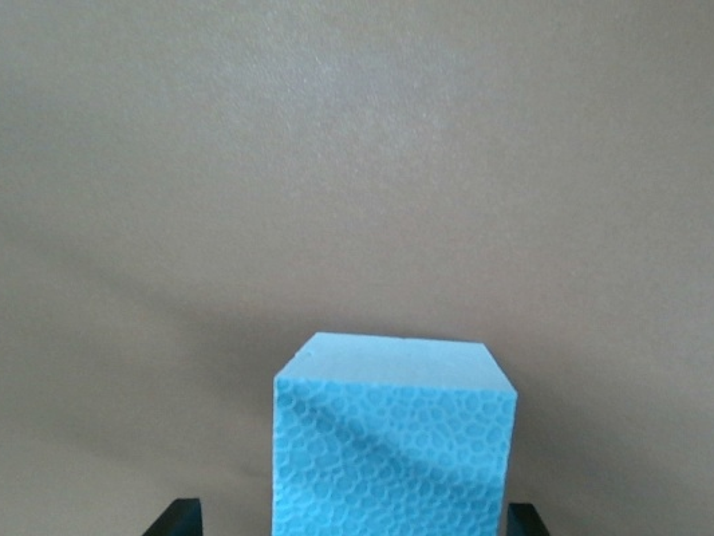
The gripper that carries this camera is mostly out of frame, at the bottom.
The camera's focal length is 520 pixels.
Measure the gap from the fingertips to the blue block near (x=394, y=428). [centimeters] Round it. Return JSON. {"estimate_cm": 5}
